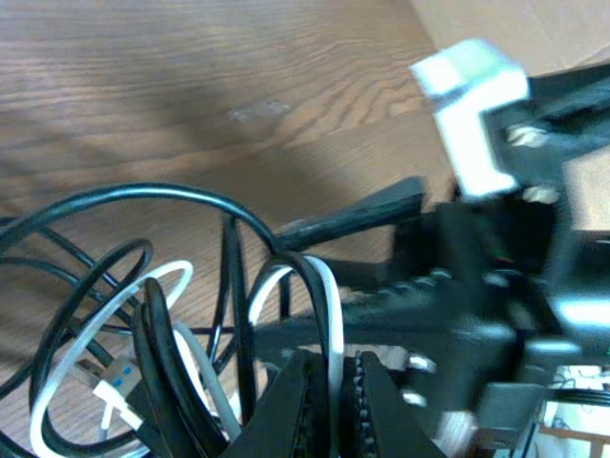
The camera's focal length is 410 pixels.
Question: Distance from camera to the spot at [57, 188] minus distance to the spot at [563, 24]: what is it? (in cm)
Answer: about -34.4 centimetres

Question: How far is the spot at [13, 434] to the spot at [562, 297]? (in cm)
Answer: about 27.4 centimetres

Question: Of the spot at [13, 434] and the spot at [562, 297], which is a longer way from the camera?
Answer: the spot at [13, 434]

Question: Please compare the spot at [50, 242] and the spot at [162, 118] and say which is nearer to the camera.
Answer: the spot at [50, 242]

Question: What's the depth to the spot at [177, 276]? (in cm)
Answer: about 31.1 centimetres

